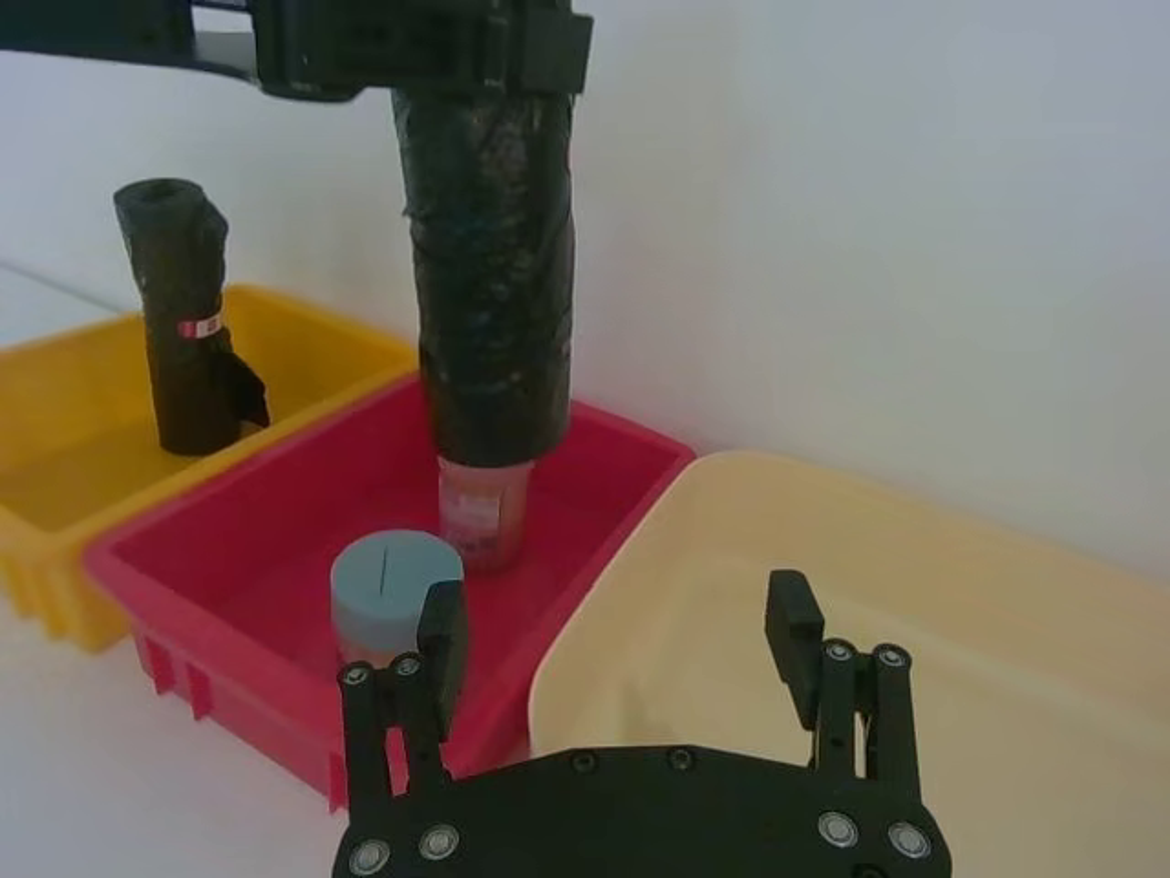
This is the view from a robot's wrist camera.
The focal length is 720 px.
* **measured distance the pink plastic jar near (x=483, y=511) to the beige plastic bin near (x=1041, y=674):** 0.315 meters
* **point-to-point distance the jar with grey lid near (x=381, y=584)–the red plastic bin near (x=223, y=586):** 0.126 meters
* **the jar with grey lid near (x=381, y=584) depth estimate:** 0.270 meters
